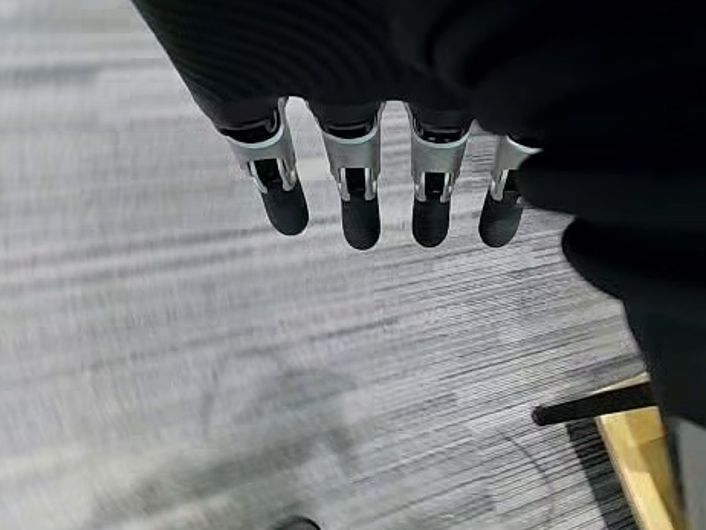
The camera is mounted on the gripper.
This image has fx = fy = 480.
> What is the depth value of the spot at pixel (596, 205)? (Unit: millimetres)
61 mm.
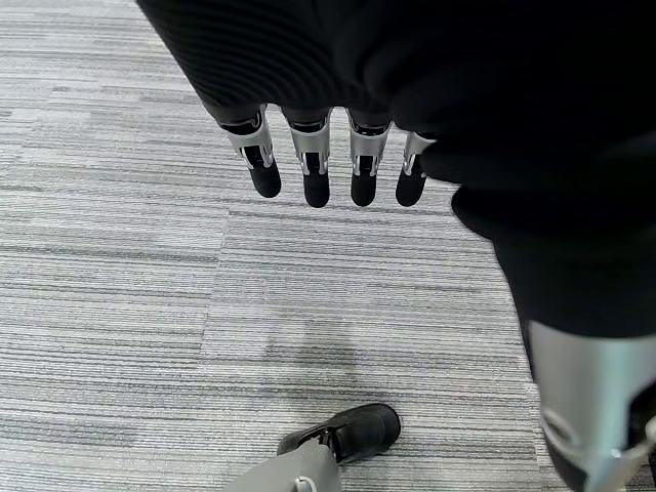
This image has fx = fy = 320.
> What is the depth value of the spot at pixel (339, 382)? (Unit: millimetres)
508 mm.
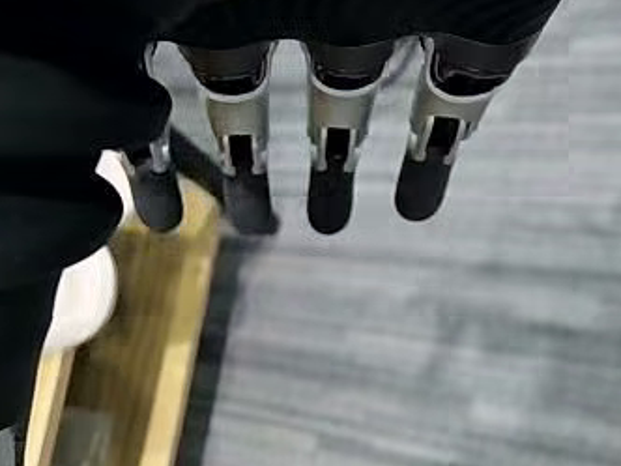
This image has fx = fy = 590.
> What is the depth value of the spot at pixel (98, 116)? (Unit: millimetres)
59 mm.
